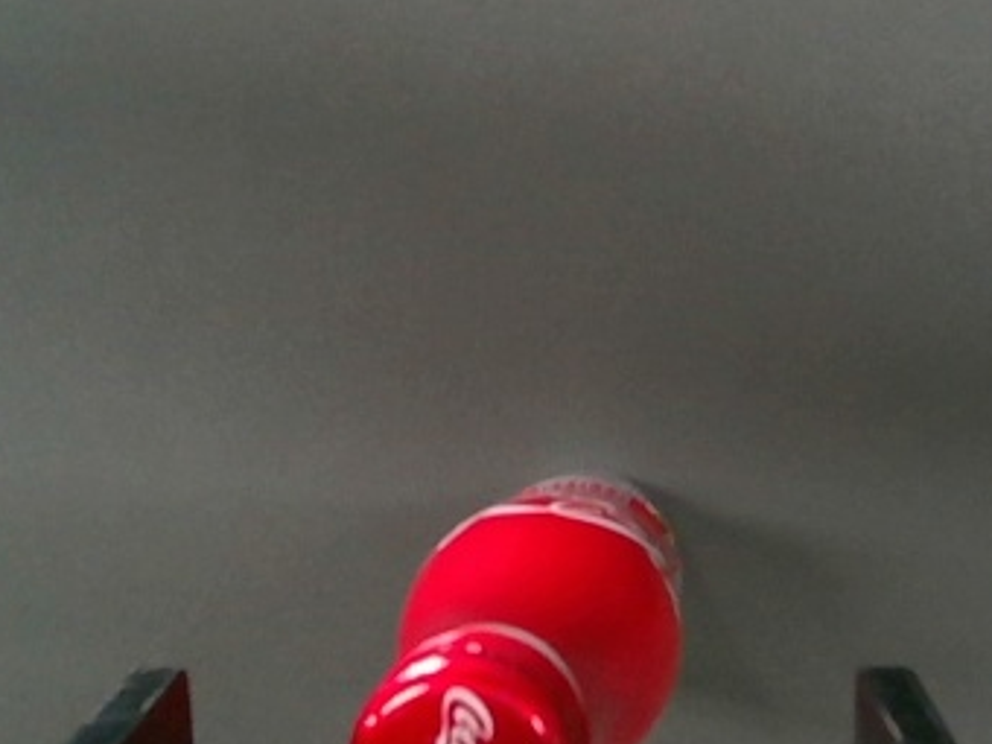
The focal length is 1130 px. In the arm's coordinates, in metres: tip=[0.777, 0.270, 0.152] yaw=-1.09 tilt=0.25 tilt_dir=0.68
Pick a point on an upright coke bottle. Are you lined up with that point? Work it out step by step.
Upright coke bottle: at (514, 704)
Where the gripper would land: (512, 688)
Offset right in the picture ≈ 0.002 m
Offset up in the picture ≈ 0.001 m
Picture right, in the arm's axes = (cos(yaw), sin(yaw)) = (cos(-1.09), sin(-1.09)) = (0.462, -0.887)
Picture up, in the arm's axes = (-sin(yaw), cos(yaw)) = (0.887, 0.462)
Move = offset right × picture right + offset up × picture up = 0.002 × (0.462, -0.887) + 0.001 × (0.887, 0.462) = (0.002, -0.001) m
New position = tip + move = (0.777, 0.270) + (0.002, -0.001) = (0.779, 0.269) m
Distance to move = √(0.002² + (-0.001)²) = 0.002 m
Lined up (within 0.02 m)? 0.002 < 0.02, so yes
